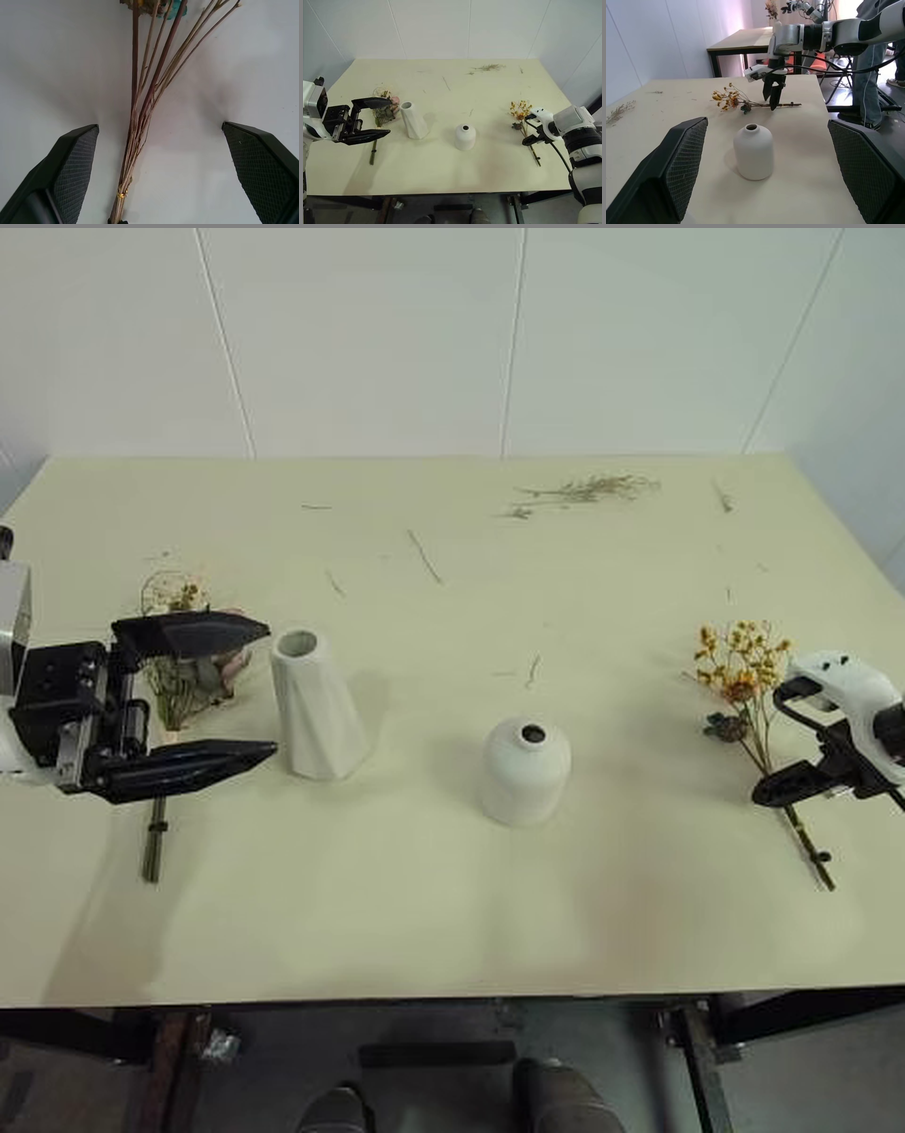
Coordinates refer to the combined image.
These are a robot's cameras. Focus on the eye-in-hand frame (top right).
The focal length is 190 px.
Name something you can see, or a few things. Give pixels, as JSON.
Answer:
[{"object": "person", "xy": [867, 84]}]

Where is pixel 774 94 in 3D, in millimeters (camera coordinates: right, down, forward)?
(51, -48, 500)

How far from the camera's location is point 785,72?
46.2 cm

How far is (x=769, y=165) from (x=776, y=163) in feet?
0.138

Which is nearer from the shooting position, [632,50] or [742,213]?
[742,213]

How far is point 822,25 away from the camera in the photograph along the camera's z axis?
41.5 centimetres

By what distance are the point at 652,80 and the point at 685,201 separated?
953mm

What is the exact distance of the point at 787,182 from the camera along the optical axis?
316 millimetres

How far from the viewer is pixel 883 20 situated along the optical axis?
13.23 inches

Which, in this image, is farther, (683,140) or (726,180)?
(726,180)

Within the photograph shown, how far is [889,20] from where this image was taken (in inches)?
12.92

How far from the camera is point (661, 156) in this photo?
2.47 inches

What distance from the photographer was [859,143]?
73 mm

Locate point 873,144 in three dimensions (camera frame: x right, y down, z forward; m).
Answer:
(0.044, 0.012, 0.067)

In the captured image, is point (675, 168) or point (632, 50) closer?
point (675, 168)

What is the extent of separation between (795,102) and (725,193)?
0.352 metres

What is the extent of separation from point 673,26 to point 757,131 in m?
0.944

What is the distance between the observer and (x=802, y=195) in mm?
291
